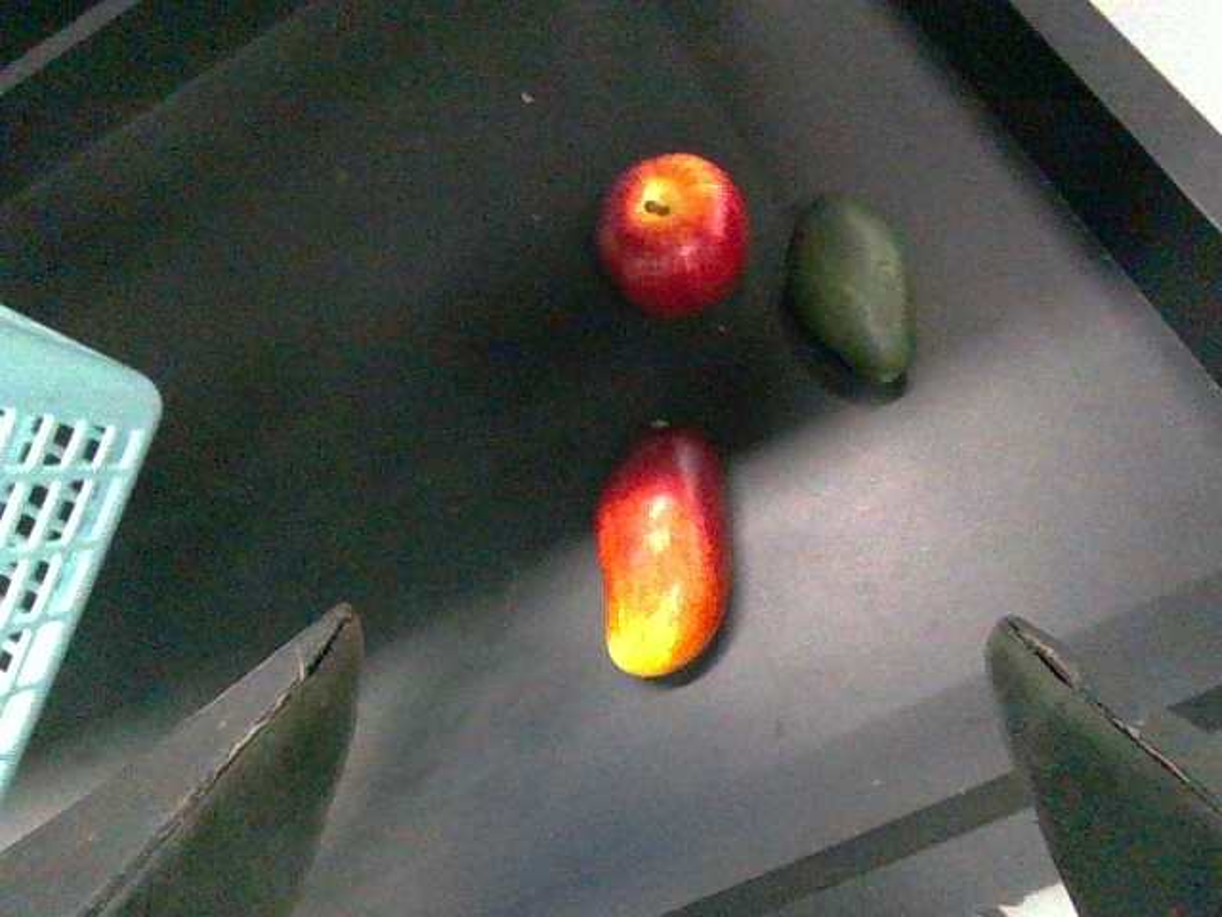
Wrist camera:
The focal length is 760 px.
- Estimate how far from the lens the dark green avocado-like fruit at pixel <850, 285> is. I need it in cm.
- roughly 36.2 cm
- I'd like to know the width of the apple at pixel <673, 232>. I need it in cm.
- roughly 7.5 cm
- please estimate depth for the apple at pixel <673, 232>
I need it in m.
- roughly 0.373 m
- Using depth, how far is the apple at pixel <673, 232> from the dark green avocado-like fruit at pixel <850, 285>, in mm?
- roughly 89 mm
